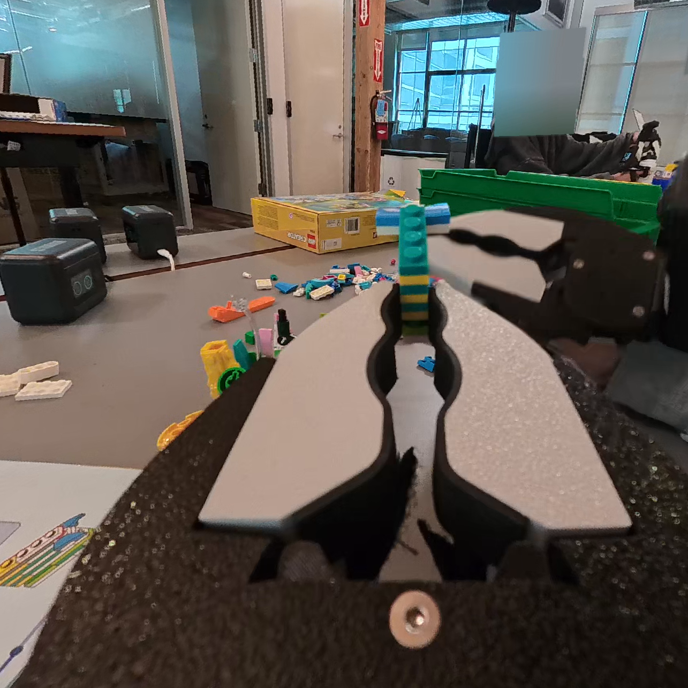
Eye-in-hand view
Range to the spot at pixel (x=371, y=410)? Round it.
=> 0.08 m
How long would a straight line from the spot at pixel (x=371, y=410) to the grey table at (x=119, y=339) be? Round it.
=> 0.36 m
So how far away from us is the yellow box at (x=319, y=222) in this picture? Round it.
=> 0.63 m
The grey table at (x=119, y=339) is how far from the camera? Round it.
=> 0.39 m
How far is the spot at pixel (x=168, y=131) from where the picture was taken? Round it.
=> 3.87 m
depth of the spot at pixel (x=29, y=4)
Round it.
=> 3.10 m
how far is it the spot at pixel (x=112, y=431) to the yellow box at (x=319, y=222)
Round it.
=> 0.44 m
